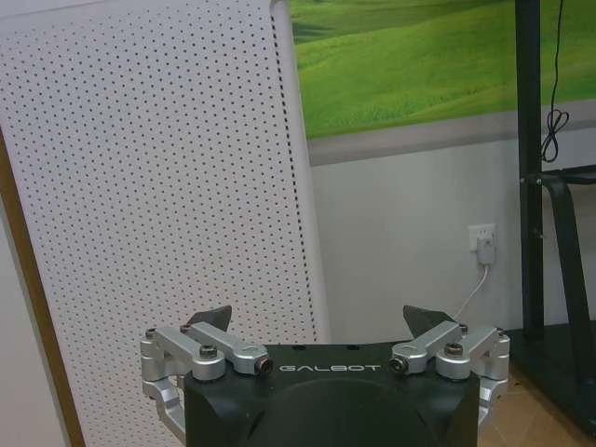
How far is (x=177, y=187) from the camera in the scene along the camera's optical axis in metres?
0.67

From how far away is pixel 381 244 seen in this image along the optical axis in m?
1.21

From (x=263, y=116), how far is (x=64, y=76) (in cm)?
35.7

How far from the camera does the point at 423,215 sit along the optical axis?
3.867 ft

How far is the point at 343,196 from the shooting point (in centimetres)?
118.1

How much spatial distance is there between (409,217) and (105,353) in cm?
91.5

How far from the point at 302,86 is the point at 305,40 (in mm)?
135

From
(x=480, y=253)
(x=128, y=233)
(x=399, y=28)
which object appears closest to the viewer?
(x=128, y=233)

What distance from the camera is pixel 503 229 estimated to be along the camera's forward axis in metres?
1.17

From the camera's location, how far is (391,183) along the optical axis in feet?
3.82

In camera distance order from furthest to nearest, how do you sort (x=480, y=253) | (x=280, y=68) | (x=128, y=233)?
(x=480, y=253) → (x=128, y=233) → (x=280, y=68)

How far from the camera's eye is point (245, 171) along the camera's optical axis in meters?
0.66

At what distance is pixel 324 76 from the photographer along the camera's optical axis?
111.5 cm

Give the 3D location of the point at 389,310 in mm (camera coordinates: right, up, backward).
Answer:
(306, -276, -1246)

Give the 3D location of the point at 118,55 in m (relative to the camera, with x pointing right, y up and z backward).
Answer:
(-0.313, 0.301, -0.629)

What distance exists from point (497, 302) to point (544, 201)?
0.36 meters

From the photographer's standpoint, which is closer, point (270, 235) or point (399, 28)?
point (270, 235)

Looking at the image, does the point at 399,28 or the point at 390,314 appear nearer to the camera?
the point at 399,28

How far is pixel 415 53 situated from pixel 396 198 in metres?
0.44

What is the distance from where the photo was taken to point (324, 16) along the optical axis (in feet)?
3.55

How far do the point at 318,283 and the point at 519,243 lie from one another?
0.82 metres

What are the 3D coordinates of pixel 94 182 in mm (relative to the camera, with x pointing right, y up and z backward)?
(-379, 86, -674)

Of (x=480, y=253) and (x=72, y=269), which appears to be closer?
(x=72, y=269)
